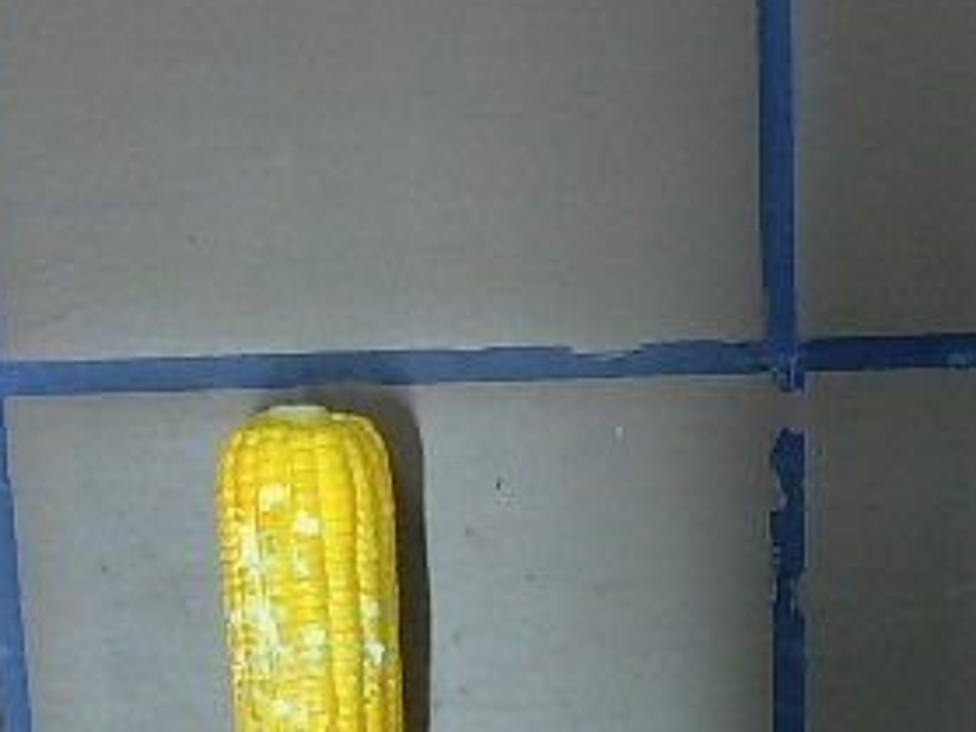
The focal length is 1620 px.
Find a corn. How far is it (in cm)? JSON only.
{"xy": [309, 541], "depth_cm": 43.7}
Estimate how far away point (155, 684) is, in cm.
49.6
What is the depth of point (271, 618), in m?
0.442
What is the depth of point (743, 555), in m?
0.487
